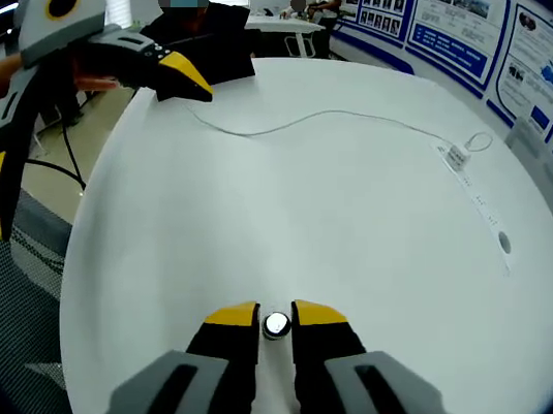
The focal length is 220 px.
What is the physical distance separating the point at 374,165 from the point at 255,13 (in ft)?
11.194

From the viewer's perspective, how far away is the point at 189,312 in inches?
5.91

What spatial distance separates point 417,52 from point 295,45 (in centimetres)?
143.2

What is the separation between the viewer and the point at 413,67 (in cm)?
177.7

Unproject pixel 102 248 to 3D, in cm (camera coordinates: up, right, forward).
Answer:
(-4.5, -18.2, 17.2)

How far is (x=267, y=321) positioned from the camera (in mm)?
101

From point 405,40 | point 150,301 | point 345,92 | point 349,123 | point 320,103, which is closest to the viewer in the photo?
point 150,301

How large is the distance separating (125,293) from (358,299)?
0.204m

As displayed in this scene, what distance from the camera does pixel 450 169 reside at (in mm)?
279

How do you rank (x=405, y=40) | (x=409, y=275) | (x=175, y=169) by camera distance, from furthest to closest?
(x=405, y=40), (x=175, y=169), (x=409, y=275)

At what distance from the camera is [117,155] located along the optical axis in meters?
0.257

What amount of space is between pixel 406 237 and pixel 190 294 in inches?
8.49

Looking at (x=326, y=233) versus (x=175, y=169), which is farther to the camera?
(x=175, y=169)

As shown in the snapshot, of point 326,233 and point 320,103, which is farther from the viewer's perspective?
point 320,103

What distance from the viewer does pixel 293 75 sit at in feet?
1.461

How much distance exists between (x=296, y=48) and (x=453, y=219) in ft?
7.319

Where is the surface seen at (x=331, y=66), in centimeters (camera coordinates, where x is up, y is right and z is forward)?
(40.9, 16.0, 52.6)

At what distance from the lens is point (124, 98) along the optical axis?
2104mm

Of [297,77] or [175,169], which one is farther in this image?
[297,77]

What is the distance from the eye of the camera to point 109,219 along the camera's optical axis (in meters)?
0.193

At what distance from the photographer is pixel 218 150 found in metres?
0.266

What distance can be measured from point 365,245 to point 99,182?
33.6 cm

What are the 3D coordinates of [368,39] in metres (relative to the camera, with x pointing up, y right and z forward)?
(2.462, 1.366, 2.299)
